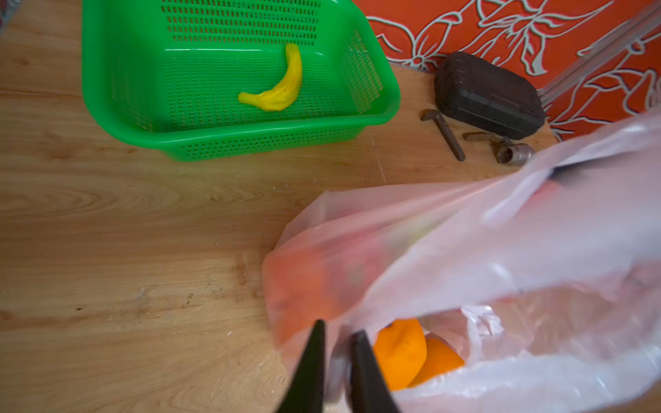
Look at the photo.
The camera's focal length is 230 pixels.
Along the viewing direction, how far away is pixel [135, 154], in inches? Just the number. 12.0
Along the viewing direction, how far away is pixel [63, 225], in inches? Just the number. 10.1
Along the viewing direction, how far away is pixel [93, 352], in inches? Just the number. 9.0
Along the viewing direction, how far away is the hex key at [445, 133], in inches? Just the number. 19.4
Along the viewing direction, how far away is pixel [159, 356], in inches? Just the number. 9.5
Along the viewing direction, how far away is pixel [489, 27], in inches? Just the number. 20.5
